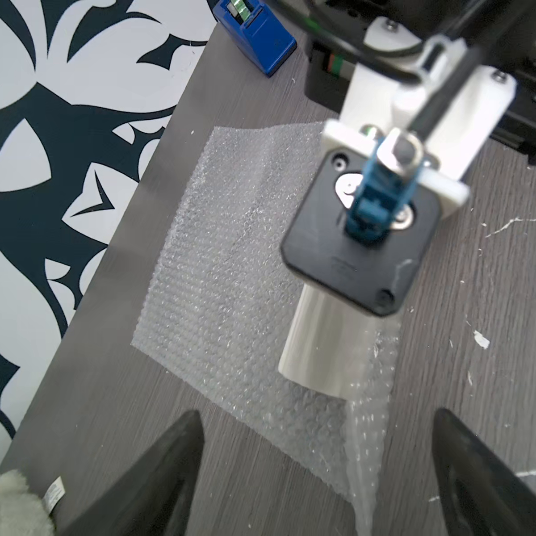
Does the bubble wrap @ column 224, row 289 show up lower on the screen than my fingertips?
No.
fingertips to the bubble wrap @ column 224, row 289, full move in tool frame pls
Move the gripper 9.2 centimeters left, 8.8 centimeters down and 21.9 centimeters forward.
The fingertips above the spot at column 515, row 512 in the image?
Yes.
